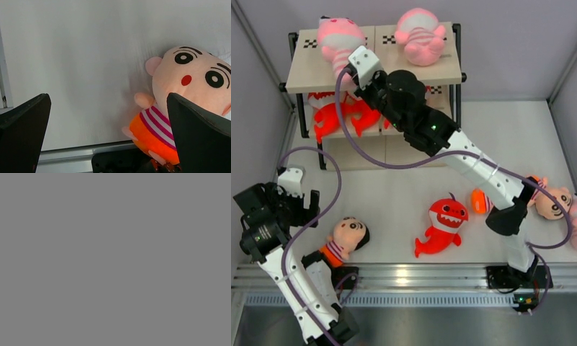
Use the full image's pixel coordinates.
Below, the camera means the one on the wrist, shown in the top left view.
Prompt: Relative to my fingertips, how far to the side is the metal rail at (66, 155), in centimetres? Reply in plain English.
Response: The lateral shift required before the jaws line up with the metal rail at (66, 155) is 7.2 cm to the left.

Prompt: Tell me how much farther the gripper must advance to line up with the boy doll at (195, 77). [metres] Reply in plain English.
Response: Depth-wise, along the approach, the boy doll at (195, 77) lies in front of the fingers by 0.081 m.

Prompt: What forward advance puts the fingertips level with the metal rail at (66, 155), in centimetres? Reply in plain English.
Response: Projected onto the approach axis, the distance from the fingertips to the metal rail at (66, 155) comes to 4.5 cm.

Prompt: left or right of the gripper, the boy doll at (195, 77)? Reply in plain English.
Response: To center on the boy doll at (195, 77), the arm must translate right.

